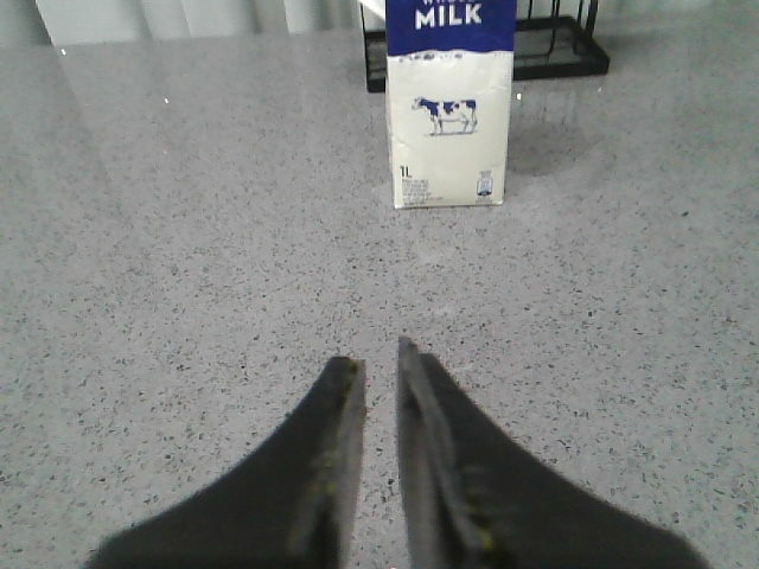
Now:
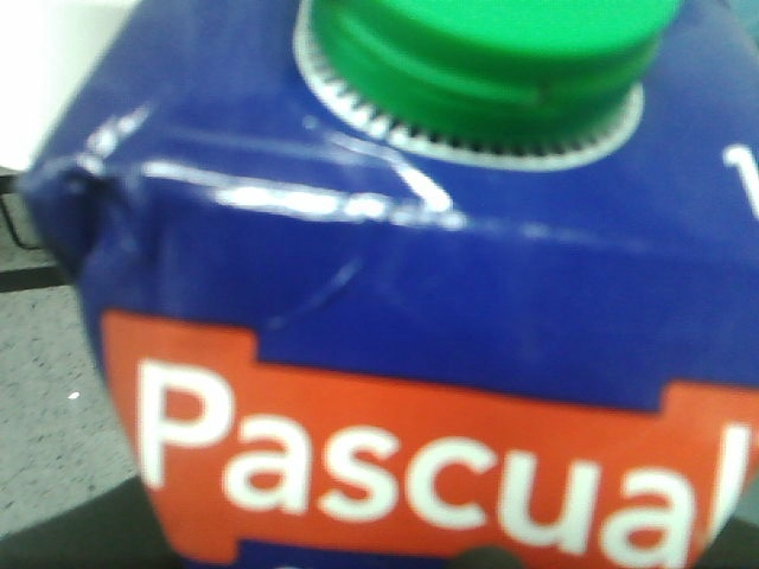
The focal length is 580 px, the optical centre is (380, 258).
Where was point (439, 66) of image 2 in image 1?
out of view
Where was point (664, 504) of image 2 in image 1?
out of view
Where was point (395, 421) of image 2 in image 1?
out of view
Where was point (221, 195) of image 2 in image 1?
out of view
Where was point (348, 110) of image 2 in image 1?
out of view
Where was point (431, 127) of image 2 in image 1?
out of view
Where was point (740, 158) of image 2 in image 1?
out of view
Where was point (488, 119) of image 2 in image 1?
out of view
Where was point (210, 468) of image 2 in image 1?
out of view
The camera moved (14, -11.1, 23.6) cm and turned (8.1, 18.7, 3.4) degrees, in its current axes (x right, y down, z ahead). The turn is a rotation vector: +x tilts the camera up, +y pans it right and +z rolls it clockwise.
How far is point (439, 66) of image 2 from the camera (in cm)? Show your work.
Same point in image 1: out of view, so can't triangulate
Depth ≈ 4.8 cm
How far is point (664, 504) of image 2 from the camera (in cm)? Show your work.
Same point in image 1: out of view, so can't triangulate
Depth ≈ 5.6 cm
